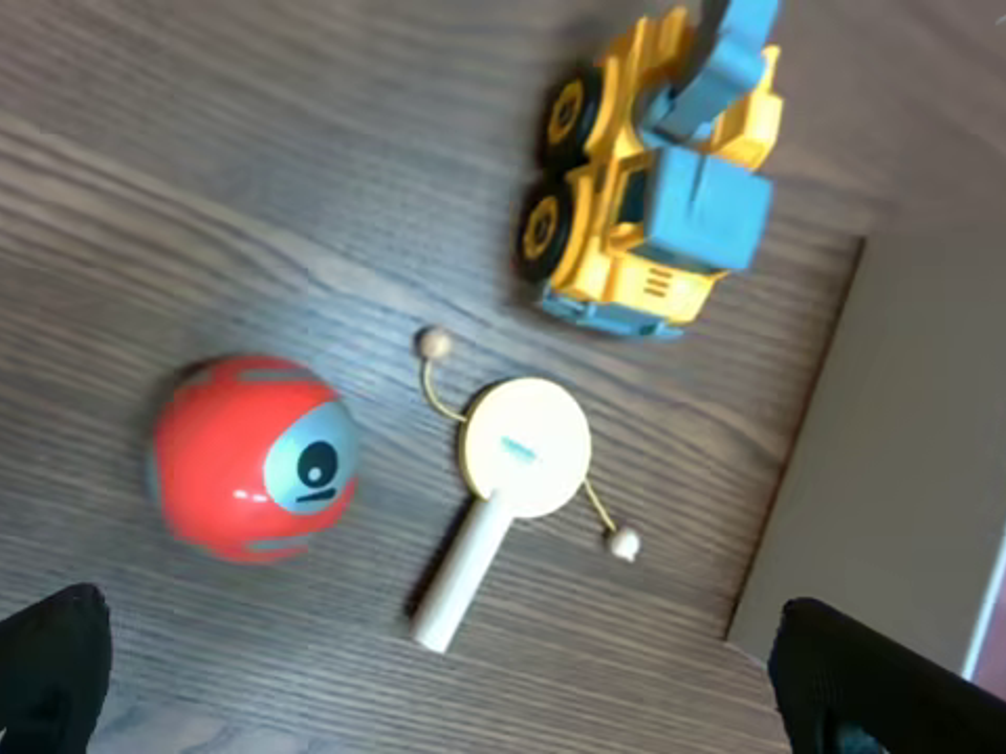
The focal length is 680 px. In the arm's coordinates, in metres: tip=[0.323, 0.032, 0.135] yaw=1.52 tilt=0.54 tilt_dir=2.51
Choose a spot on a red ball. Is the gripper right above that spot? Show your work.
Red ball: at (254, 432)
Spot straight below the gripper: (334, 499)
Gap right in the picture ≈ -0.021 m
Gap up in the picture ≈ 0.019 m
Picture right, in the arm's axes = (cos(yaw), sin(yaw)) = (cos(1.52), sin(1.52)) = (0.051, 0.999)
Picture up, in the arm's axes = (-sin(yaw), cos(yaw)) = (-0.999, 0.051)
Move = gap right * picture right + gap up * picture up = -0.021 * (0.051, 0.999) + 0.019 * (-0.999, 0.051) = (-0.020, -0.020) m
Target = tip + move = (0.323, 0.032) + (-0.020, -0.020) = (0.303, 0.012) m
Distance to move = sqrt((-0.020)^2 + (-0.020)^2) = 0.028 m
Lined up (within 0.02 m)? 0.028 >= 0.02, so no
